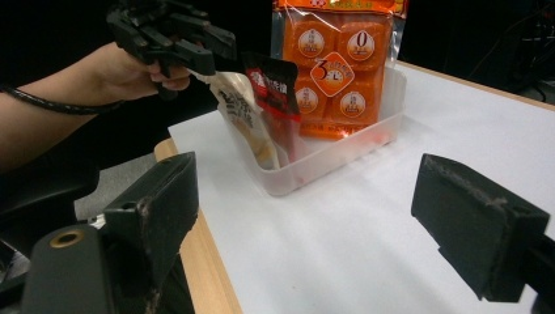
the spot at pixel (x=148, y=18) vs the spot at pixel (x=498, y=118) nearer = the spot at pixel (x=148, y=18)
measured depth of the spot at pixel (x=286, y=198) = 361 millimeters
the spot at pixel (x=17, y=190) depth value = 393 millimeters
